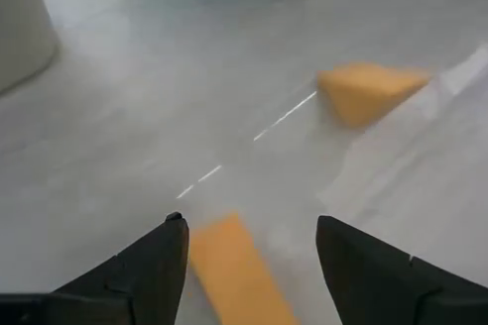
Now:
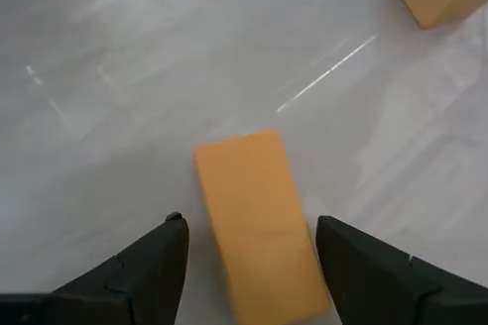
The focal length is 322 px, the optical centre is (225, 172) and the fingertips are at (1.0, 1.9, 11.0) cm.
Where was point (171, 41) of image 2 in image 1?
[165, 134]
